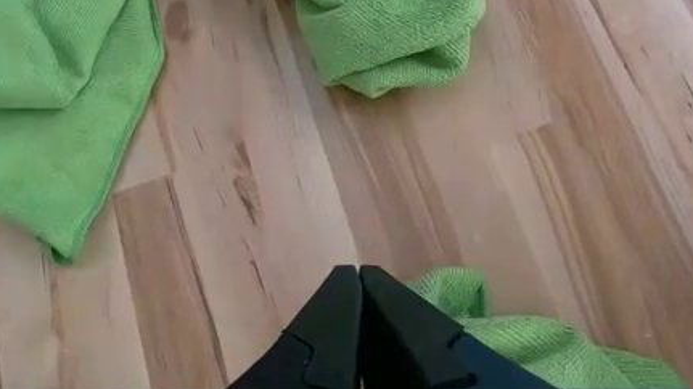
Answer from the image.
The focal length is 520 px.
Judging by eye, the small crumpled green towel located at column 529, row 346 is 236 millimeters from the camera.
From where the picture was taken, pixel column 684, row 206 is about 284 millimeters away.
Going straight from the small crumpled green towel located at column 529, row 346 to pixel column 357, row 232 covers 106 millimeters.
Measured from the camera, pixel column 357, row 232 is 294 millimeters away.
The distance between the lens and pixel column 565, row 164 is 294 millimeters.
